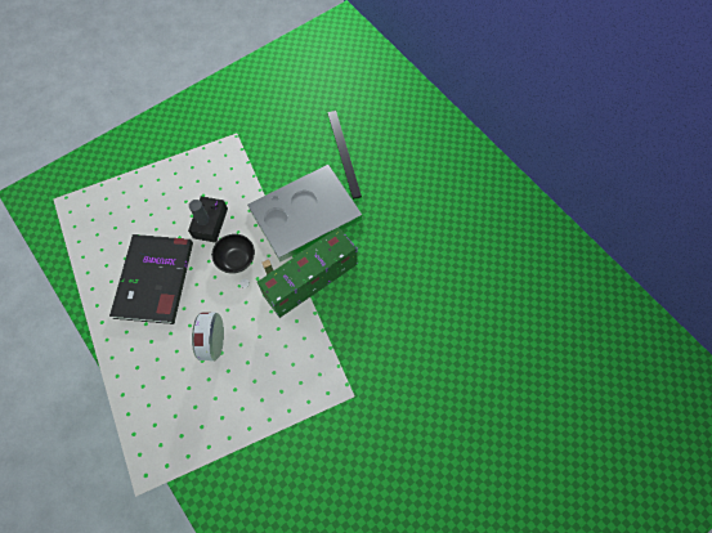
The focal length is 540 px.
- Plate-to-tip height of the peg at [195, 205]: 56 mm
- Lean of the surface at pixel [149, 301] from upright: 90 deg
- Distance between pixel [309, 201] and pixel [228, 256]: 196 mm
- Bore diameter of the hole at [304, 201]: 53 mm
